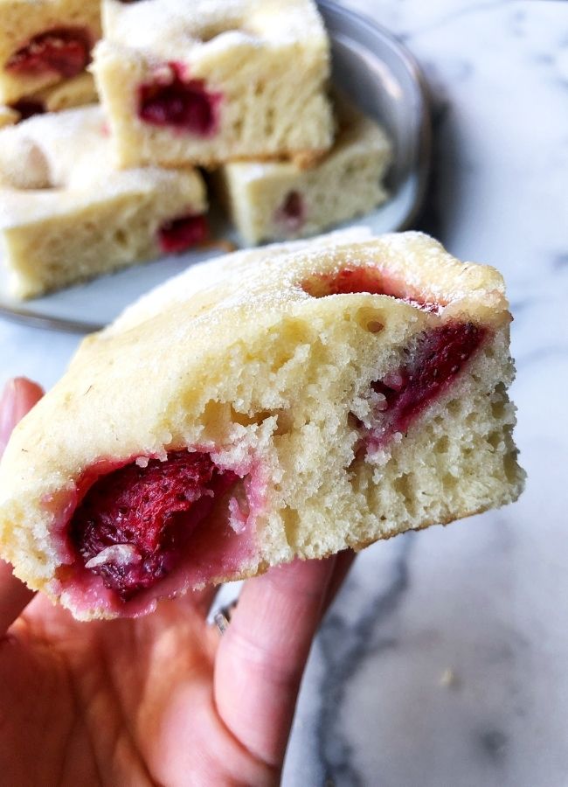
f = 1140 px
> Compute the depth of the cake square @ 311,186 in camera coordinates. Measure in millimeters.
approx. 359 mm
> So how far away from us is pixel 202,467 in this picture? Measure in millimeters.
approx. 210 mm
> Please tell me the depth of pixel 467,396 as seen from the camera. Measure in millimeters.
approx. 213 mm
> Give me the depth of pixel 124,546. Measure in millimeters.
approx. 213 mm
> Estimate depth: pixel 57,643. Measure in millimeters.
approx. 254 mm
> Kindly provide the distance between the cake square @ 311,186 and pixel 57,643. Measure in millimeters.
approx. 171 mm
